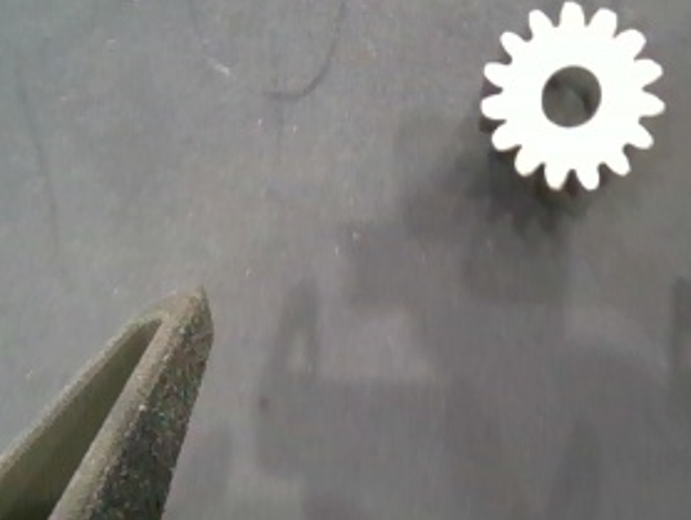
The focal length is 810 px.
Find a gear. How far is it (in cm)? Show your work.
Pixel: (582, 60)
Opposite edges: (502, 45), (639, 148)
Span in the image = √((639 − 502)² + (148 − 45)²) = 171 px
Real span ≈ 4.0 cm
Distance from the camera = focal length × real span ÷ span in the image = 810 × 4.0 ÷ 171 = 18.9 cm
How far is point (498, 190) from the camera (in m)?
0.217
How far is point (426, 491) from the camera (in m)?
0.231
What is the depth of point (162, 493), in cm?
10.5
